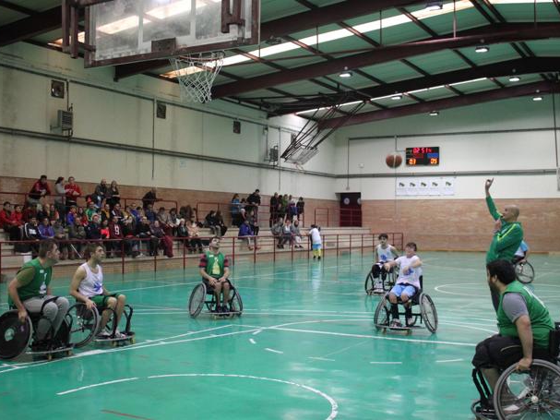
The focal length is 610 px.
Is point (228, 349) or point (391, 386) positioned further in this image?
point (228, 349)

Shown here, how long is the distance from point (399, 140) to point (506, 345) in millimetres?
31787

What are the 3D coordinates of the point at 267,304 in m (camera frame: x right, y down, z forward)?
(-0.27, 1.98, 12.74)

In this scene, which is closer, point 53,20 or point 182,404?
point 182,404

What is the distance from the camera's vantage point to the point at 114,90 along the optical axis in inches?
916

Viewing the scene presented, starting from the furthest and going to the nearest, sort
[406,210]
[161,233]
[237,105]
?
[406,210]
[237,105]
[161,233]

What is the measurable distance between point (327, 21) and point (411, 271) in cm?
1169

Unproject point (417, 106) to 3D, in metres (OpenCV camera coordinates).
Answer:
(7.61, -5.72, 33.27)

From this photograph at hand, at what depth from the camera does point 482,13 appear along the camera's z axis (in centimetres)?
2144

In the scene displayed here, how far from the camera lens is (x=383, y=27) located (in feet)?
70.5

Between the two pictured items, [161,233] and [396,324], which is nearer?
[396,324]

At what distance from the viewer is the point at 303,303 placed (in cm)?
1296

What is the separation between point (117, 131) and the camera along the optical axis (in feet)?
76.9

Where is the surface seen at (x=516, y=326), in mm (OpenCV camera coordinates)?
(1921, 946, 4867)

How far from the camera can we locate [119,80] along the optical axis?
76.9 feet

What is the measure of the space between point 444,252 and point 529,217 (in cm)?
485

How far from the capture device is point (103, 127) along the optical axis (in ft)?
75.1

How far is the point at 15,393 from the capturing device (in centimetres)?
613

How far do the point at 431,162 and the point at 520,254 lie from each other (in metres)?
19.2

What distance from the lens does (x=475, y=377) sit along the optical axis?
199 inches

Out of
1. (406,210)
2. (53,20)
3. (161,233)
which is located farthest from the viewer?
(406,210)

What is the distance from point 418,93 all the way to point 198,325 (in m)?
24.5

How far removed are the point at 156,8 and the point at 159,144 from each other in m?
15.8
